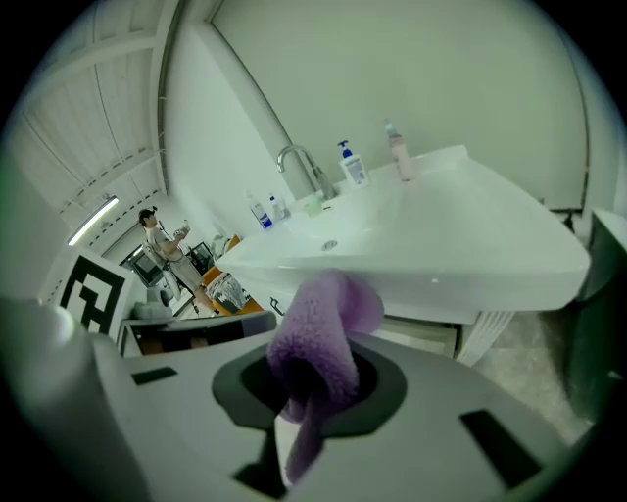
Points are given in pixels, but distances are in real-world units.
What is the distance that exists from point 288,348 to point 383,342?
55mm

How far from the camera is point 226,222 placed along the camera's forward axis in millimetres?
1537

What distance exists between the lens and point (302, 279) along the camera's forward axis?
0.225 m

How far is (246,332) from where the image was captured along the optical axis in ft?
0.375

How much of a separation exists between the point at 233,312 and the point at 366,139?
1379 mm

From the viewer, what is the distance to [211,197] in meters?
1.395

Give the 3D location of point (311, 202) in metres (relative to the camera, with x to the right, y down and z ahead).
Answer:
(-0.017, -0.214, 0.601)

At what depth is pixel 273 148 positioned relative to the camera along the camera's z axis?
0.694 m

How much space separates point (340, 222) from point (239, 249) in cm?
47.5

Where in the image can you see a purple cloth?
[323, 315]

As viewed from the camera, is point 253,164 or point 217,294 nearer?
point 253,164

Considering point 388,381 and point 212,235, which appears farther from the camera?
point 212,235

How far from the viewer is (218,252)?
5.748 feet

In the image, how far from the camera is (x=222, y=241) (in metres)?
1.772

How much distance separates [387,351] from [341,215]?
1.722 ft

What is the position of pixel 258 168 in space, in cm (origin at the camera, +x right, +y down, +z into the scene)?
(-33.8, -50.9, 78.1)

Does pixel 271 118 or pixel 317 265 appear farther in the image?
pixel 271 118

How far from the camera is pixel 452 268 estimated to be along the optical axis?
9.0 cm
